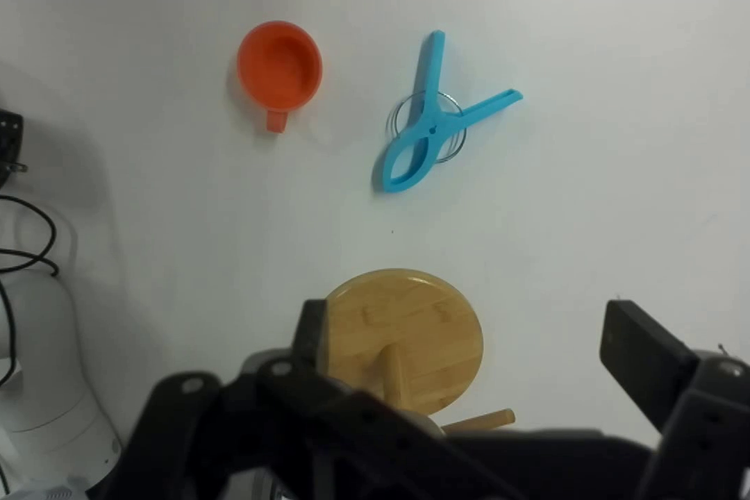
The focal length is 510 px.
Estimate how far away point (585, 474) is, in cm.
8.6
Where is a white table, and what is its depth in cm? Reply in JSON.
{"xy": [564, 222], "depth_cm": 42.9}
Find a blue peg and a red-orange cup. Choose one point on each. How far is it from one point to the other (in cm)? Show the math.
Blue peg: at (433, 131), depth ≈ 38.8 cm
Red-orange cup: at (278, 66), depth ≈ 36.7 cm
Offset across the image ≈ 12.2 cm
Depth offset = 38.8 − 36.7 = 2.1 cm
Total distance = √(offset across the image² + depth offset²) = √(12.2² + 2.1²) = 12.4 cm
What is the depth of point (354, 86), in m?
0.39
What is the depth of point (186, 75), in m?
0.39
